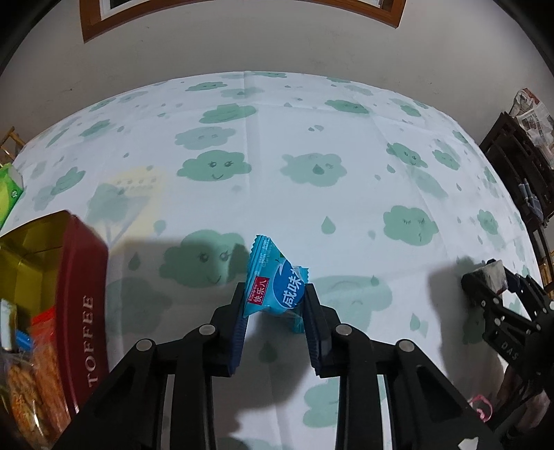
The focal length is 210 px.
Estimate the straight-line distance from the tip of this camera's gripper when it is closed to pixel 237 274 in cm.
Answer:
2.8

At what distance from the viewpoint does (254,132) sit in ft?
0.69

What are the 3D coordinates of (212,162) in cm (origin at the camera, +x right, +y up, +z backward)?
(-5.9, 6.8, -18.4)

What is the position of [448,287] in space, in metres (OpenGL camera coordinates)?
(0.156, -0.047, -0.142)

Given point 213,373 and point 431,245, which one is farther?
point 431,245

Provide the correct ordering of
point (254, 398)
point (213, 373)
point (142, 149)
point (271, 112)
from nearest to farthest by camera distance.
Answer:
point (213, 373) < point (254, 398) < point (142, 149) < point (271, 112)

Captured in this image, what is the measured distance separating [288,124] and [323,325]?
0.22 m

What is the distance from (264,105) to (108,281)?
262 mm

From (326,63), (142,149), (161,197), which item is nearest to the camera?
(161,197)

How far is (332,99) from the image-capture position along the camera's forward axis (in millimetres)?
275

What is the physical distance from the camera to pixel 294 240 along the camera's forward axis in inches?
5.99

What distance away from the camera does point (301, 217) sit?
16.2 cm

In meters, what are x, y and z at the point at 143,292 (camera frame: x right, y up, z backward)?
(-0.091, -0.039, -0.123)

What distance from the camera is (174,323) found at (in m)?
0.12

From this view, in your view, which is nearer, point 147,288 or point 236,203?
point 147,288

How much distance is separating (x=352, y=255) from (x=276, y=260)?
0.236ft

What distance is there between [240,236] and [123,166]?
0.16 meters

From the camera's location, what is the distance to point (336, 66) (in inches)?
31.00

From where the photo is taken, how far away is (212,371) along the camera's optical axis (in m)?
0.06

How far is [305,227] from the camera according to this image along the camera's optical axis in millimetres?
158

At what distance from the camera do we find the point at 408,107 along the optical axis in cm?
32.2

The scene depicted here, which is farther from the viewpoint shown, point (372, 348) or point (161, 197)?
point (161, 197)

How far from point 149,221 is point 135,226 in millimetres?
14

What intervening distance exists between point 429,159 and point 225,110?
0.29 meters

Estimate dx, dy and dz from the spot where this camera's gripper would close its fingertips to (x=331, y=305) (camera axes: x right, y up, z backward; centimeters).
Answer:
(3.7, -1.1, -0.1)

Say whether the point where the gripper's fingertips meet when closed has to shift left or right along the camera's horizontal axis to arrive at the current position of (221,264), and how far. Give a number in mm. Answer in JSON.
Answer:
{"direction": "left", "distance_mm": 37}

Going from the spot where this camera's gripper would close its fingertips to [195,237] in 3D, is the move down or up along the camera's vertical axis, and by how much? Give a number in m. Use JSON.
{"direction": "up", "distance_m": 0.033}
